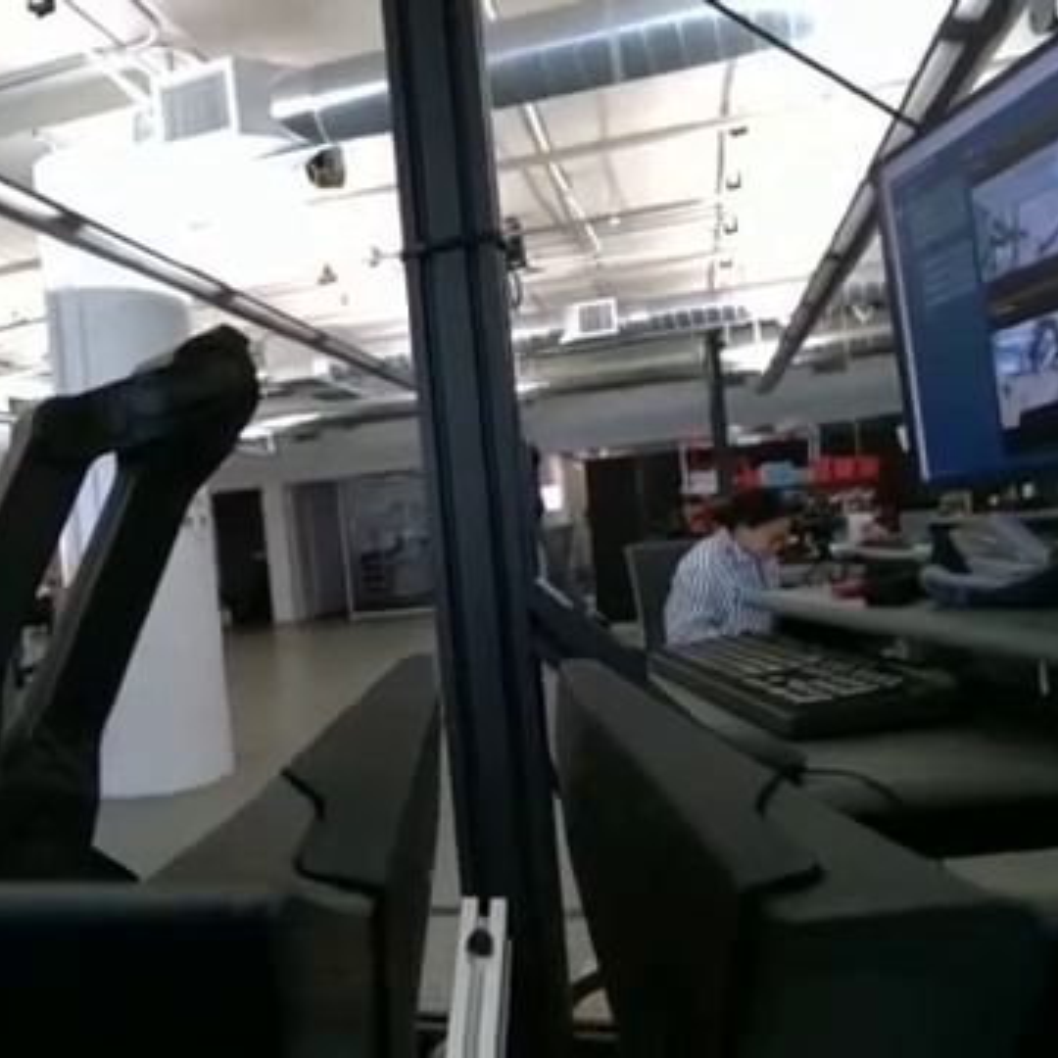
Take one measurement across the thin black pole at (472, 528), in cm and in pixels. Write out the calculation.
Physical span ≈ 4.0 cm
Edges: (437, 532), (533, 523)
Apparent span = sqrt((533 - 437)^2 + (532 - 523)^2) = 96 px
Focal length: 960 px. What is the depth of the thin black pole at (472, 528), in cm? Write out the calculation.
Distance from the camera = focal length * physical span / apparent span = 960 * 4.0 / 96 = 40.0 cm
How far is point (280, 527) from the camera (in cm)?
529.0
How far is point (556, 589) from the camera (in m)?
0.399
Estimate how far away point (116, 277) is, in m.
3.819
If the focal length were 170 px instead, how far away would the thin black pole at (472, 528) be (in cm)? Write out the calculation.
Distance from the camera = focal length * physical span / apparent span = 170 * 4.0 / 96 = 7.1 cm
